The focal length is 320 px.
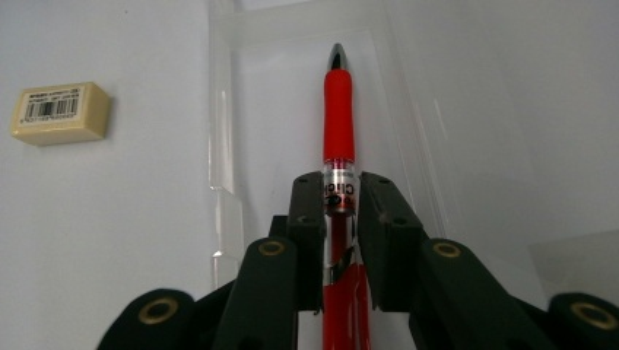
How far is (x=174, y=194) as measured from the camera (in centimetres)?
12.6

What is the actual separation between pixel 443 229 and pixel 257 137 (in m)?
0.08

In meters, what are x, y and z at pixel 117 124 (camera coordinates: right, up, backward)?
(-0.085, 0.022, -0.140)

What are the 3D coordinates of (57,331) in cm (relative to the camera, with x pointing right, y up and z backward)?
(-9.1, -5.7, -11.4)

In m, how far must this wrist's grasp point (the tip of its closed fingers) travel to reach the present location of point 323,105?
0.04

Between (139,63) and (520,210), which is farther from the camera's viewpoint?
(139,63)

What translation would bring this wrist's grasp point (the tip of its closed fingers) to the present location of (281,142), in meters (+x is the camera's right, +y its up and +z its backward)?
(-0.020, 0.020, -0.017)

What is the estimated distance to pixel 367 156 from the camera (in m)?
0.12

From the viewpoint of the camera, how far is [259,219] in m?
0.12

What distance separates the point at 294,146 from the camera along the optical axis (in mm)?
128

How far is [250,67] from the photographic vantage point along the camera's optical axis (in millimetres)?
143

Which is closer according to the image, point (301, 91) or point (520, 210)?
point (520, 210)

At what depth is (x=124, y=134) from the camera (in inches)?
5.43

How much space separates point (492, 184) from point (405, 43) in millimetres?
71

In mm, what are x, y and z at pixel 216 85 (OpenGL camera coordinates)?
(-41, 40, -142)

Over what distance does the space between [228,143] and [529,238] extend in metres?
0.12

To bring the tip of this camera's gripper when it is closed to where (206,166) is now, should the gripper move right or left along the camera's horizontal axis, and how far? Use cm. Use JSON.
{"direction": "left", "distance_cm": 5.0}

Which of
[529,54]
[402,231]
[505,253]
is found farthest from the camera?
[529,54]

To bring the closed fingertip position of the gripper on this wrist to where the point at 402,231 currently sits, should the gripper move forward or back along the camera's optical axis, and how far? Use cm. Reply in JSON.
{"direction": "back", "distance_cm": 4.5}

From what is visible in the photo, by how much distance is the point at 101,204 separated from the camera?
0.13 m

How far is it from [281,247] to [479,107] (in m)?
0.10

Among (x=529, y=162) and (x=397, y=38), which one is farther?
(x=397, y=38)

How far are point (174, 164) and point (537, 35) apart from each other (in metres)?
0.16

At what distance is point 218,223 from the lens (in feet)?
0.40

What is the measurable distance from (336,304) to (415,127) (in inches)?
3.00

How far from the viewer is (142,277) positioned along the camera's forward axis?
117 millimetres

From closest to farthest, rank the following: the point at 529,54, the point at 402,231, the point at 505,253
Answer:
1. the point at 402,231
2. the point at 505,253
3. the point at 529,54
